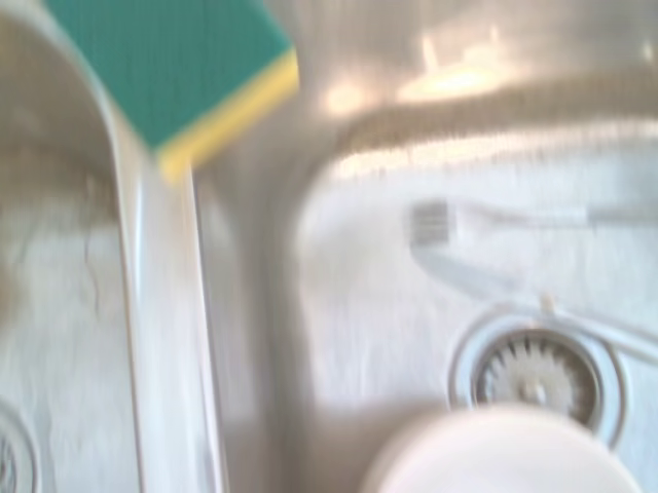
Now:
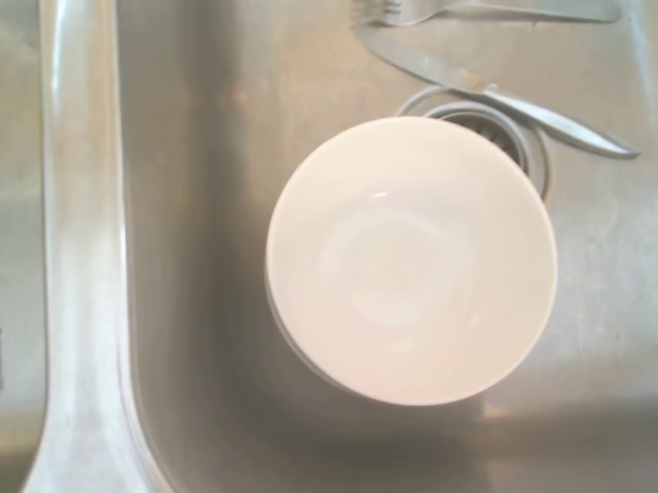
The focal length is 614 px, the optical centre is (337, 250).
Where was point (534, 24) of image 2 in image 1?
[594, 230]
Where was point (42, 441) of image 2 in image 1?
out of view
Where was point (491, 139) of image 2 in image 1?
[562, 356]
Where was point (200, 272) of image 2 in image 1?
out of view
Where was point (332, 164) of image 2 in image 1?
[419, 461]
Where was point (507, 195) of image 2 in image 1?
[605, 478]
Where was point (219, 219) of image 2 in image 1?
[287, 473]
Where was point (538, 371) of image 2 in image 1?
out of view
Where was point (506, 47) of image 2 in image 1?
[568, 258]
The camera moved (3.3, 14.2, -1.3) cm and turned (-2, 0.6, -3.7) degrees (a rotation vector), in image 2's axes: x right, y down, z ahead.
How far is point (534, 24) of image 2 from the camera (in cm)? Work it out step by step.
Same point in image 1: (594, 230)
Lens distortion: small
Corrected for the turn = (594, 230) rotated by (2, -0.6, 3.7) degrees = (588, 225)
Disparity in y = 225 - 24 = 201 px
Pixels from centre = 225 - 250 = -25 px
Depth = (focal length * move down - pixels from centre * move ahead) / disparity = (614 * 14.2 - (-25) * (-1.3)) / 201 = (8718.8 - 32.5) / 201 = 8686.3 / 201 = 43.2 cm
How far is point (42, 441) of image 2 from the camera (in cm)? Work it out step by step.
Same point in image 1: out of view, so can't triangulate
Depth by eye ~ 20.7 cm
